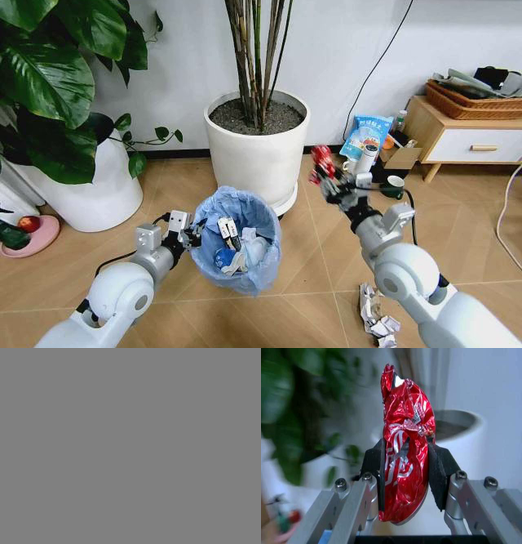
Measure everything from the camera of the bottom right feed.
Question: Give the depth of the spot at (495, 445) relative to the camera.
Answer: 75.1 centimeters, roughly.

Question: Tell me which of the spot at (271, 516) and the spot at (457, 405) is more distant from the lens.
Answer: Looks like the spot at (271, 516).

Question: Given the spot at (379, 456) and the spot at (360, 412), return the one closer to the camera.
Answer: Closer: the spot at (379, 456)

Question: Between the spot at (323, 453) and the spot at (461, 442), which is further from where the shot was taken?
Answer: The more distant is the spot at (323, 453).

